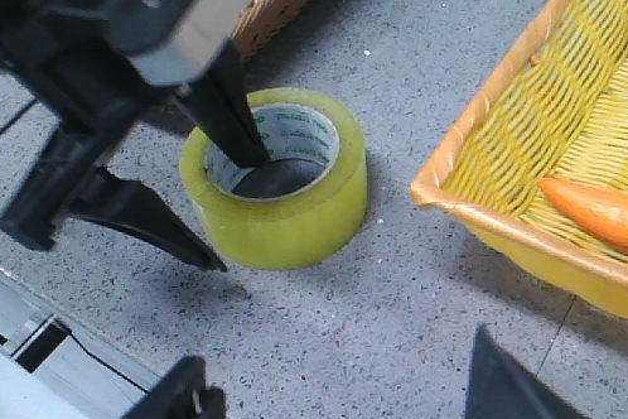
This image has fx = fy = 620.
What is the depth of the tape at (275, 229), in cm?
36.3
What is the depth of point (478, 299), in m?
0.35
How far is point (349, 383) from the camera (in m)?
0.32
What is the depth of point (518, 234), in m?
0.28
